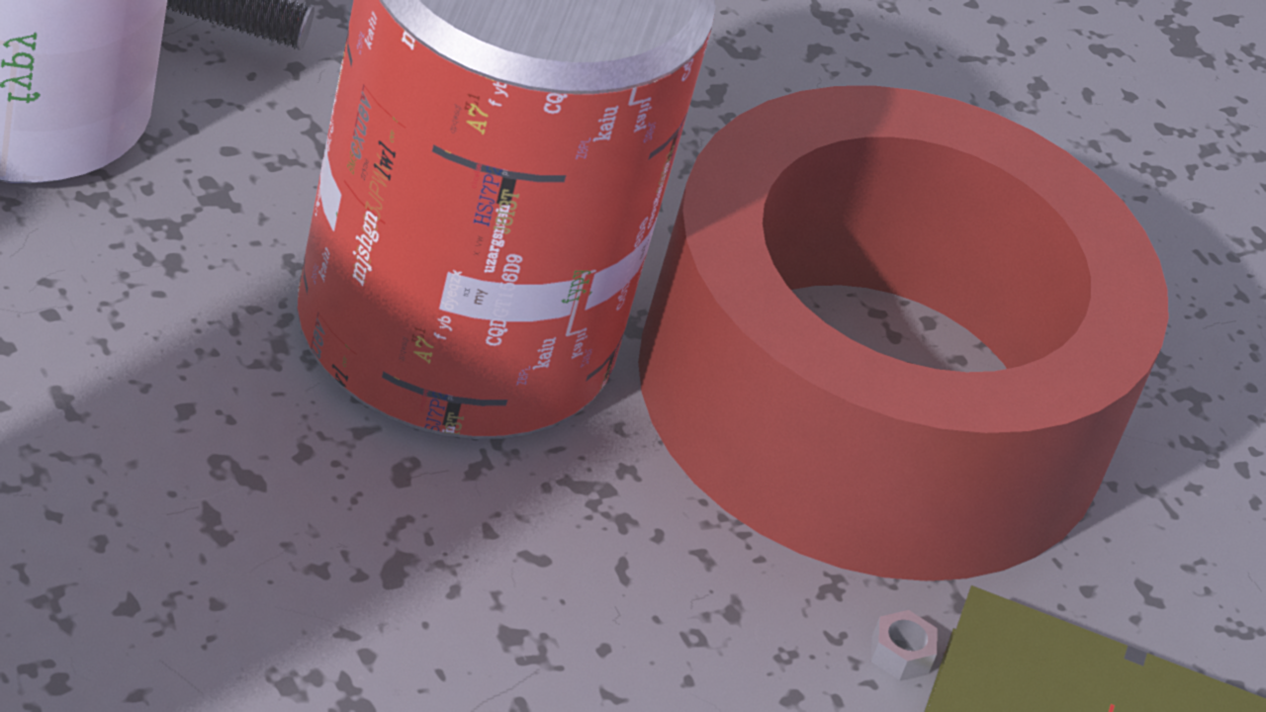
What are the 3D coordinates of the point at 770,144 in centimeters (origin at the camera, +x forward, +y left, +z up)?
(76.8, -3.1, 4.8)

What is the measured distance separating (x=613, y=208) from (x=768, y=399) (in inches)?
2.18

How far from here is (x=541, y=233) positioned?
70.2cm

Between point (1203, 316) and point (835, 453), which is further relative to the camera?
point (1203, 316)

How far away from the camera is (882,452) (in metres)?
0.719

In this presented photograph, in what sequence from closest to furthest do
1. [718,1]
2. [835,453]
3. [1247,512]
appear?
1. [835,453]
2. [1247,512]
3. [718,1]

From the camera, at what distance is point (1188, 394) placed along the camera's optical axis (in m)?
0.810

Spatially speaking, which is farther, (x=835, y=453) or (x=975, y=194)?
(x=975, y=194)

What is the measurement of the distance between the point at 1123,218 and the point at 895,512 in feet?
0.318

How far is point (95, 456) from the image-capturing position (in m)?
0.723

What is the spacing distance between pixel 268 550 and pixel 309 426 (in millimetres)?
38

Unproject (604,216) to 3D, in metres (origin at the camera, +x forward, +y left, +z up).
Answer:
(0.706, 0.006, 0.029)

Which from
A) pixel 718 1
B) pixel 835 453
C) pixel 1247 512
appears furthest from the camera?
pixel 718 1

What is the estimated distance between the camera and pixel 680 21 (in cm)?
69.2

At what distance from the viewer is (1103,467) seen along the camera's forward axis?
758 millimetres

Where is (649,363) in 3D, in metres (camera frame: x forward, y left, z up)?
(0.766, -0.004, -0.002)

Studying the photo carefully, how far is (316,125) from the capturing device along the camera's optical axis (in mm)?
814

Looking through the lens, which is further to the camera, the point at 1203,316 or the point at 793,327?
the point at 1203,316

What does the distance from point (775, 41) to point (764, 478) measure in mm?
175

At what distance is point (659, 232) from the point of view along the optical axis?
0.812 metres

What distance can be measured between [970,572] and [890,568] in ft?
0.063

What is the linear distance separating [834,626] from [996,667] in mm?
39

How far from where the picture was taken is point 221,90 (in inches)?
32.10
